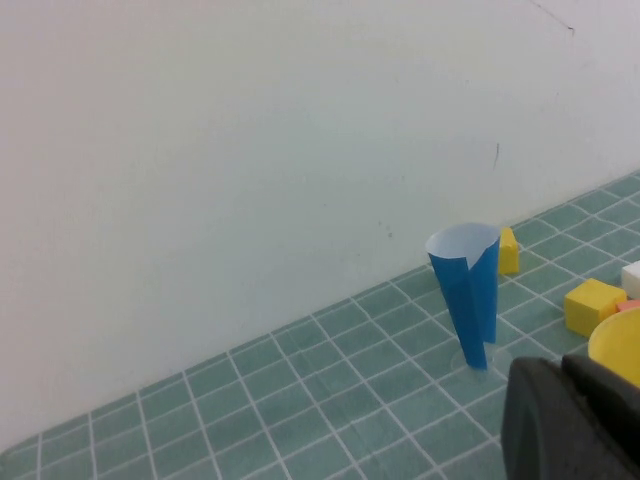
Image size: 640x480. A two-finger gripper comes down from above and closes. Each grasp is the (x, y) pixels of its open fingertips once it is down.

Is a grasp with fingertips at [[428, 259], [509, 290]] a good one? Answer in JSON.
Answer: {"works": true}

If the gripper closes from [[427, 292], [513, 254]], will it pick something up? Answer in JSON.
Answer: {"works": true}

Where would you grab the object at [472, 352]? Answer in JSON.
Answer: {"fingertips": [[418, 278], [517, 264]]}

